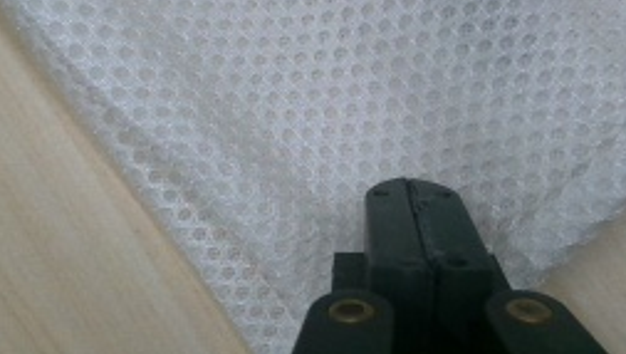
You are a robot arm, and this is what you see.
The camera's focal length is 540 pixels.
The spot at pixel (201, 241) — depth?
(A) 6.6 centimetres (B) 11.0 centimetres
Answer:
B
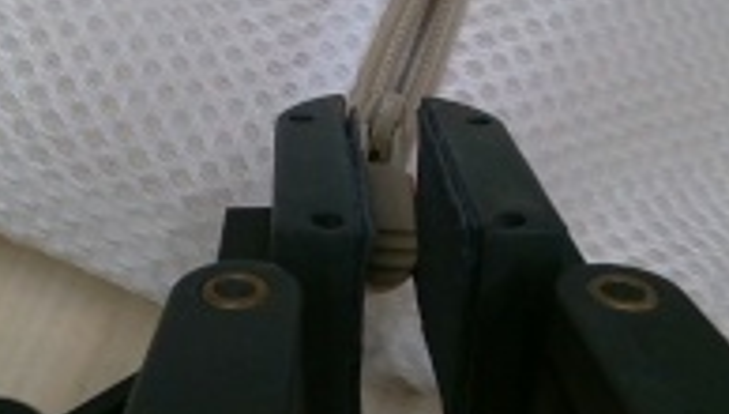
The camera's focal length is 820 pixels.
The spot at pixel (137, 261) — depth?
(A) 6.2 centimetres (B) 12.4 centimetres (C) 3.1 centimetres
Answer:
B
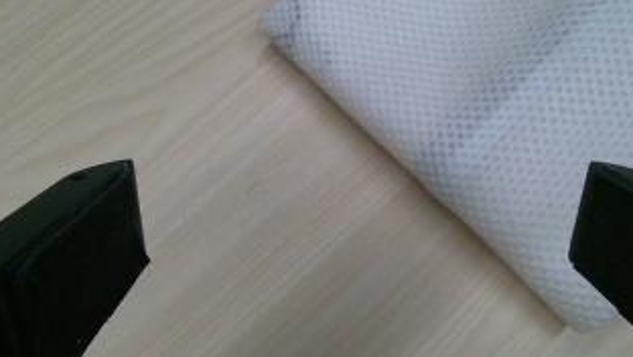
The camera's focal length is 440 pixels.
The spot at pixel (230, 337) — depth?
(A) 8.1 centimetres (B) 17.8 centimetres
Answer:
B
